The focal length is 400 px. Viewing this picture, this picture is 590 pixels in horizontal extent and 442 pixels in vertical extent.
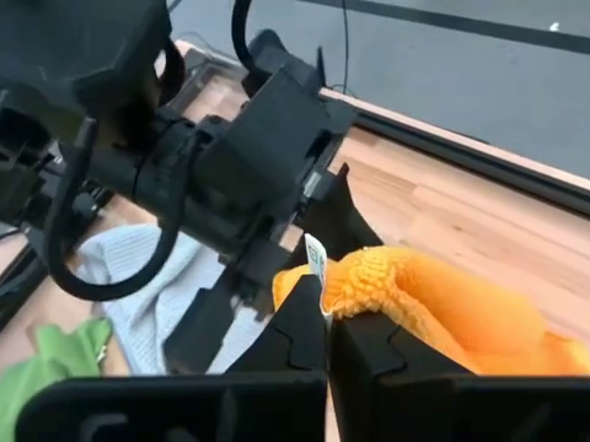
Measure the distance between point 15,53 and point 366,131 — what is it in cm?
44.6

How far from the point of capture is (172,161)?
0.650 feet

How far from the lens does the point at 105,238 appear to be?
0.569 metres

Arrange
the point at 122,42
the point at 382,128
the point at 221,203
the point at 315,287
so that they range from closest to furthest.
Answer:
1. the point at 315,287
2. the point at 122,42
3. the point at 221,203
4. the point at 382,128

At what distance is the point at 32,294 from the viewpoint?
63.4 centimetres

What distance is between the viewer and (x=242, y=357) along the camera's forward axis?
0.063 metres

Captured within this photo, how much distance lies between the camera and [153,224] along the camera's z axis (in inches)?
23.48

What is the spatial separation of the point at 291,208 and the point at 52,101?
11.9cm

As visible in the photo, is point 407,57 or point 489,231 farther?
point 407,57

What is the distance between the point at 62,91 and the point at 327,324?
0.126m

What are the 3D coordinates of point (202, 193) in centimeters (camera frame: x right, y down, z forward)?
(-4.7, -1.4, 19.9)

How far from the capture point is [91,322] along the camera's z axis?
0.547 meters

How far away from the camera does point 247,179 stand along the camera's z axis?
0.609 ft

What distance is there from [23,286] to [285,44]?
5.776 ft

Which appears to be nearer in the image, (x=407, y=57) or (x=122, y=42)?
(x=122, y=42)

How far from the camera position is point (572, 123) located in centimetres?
130.2

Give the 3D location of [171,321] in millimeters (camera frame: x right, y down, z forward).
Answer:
(-149, 121, 473)
